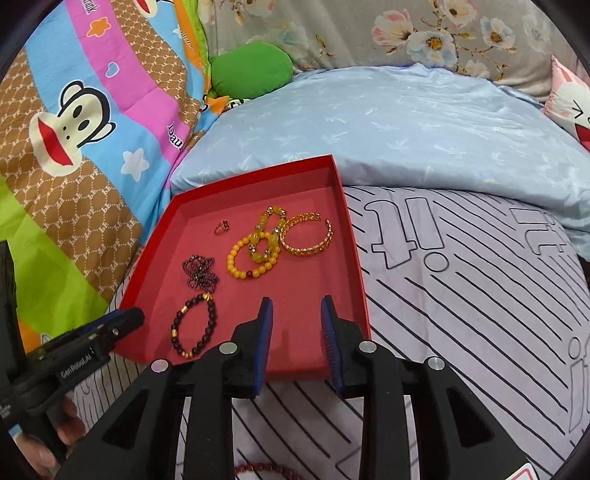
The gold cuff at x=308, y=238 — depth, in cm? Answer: 24.8 cm from the camera.
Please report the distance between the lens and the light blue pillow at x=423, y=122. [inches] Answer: Depth: 12.4 in.
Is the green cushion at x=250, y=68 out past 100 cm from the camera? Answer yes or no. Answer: no
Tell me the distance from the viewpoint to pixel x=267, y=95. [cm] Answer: 69.2 cm from the camera.
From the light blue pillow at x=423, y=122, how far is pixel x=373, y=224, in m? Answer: I get 0.256 m.
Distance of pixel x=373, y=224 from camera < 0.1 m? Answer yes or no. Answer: no
